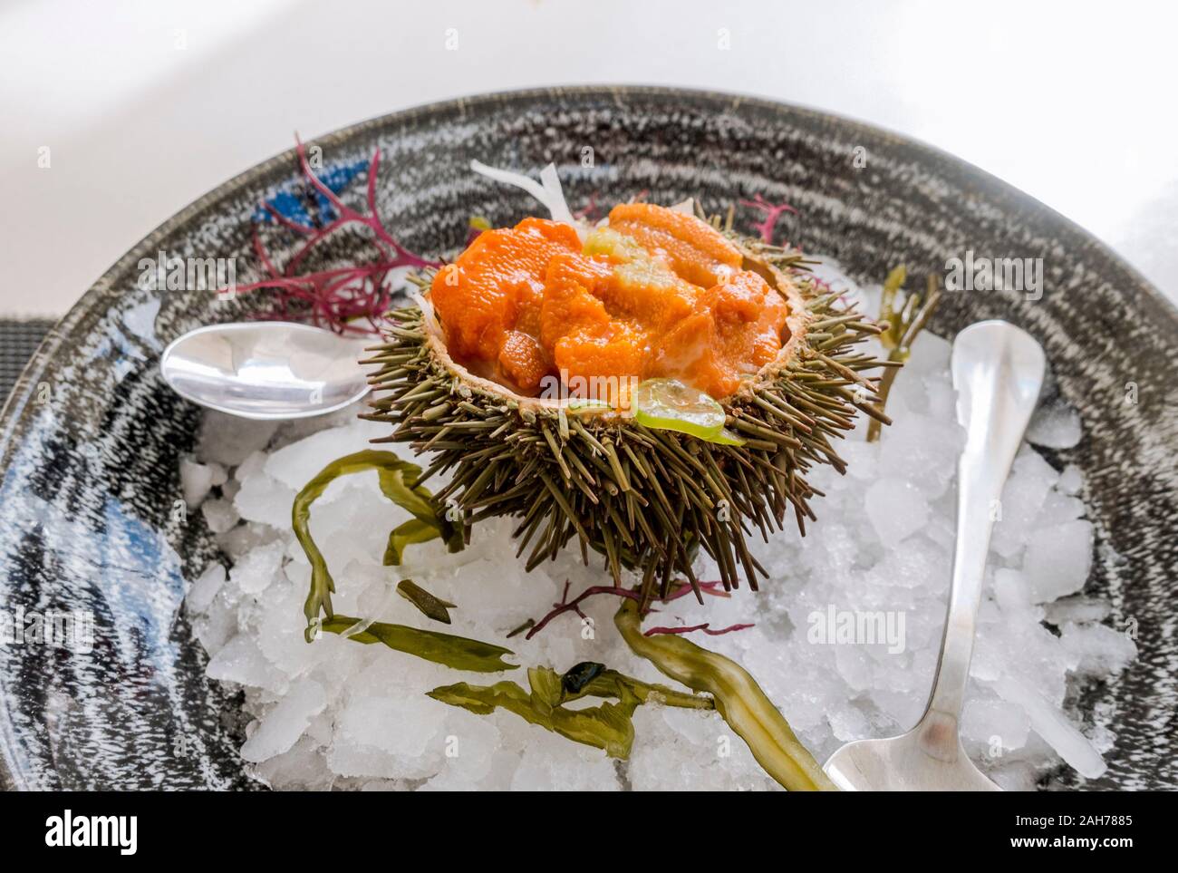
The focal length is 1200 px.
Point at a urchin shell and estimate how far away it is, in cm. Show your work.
Pixel: (634, 459)
Edges: (380, 441), (884, 420)
Span in the image = sqrt((884 - 380)^2 + (441 - 420)^2) = 504 px
Real span: about 8.6 cm
Depth = focal length * real span / span in the image = 1200 * 8.6 / 504 = 20.5 cm
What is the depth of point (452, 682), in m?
0.227
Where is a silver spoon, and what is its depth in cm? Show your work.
Pixel: (982, 477)
Edges: (908, 789), (1011, 325)
Span in the image = sqrt((1011 - 908)^2 + (789 - 325)^2) = 475 px
Real span: about 9.4 cm
Depth = focal length * real span / span in the image = 1200 * 9.4 / 475 = 23.7 cm
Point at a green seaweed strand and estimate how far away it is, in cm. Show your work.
Pixel: (729, 701)
Edges: (623, 606), (835, 789)
Span in the image = sqrt((835 - 623)^2 + (789 - 606)^2) = 280 px
Real span: about 4.9 cm
Depth = focal length * real span / span in the image = 1200 * 4.9 / 280 = 21.0 cm
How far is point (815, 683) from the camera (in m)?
0.227
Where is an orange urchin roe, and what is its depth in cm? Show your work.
Pixel: (611, 306)
Edges: (434, 299), (787, 310)
Span in the image = sqrt((787 - 434)^2 + (310 - 299)^2) = 353 px
Real span: about 6.2 cm
Depth = focal length * real span / span in the image = 1200 * 6.2 / 353 = 21.1 cm
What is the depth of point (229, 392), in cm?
25.8
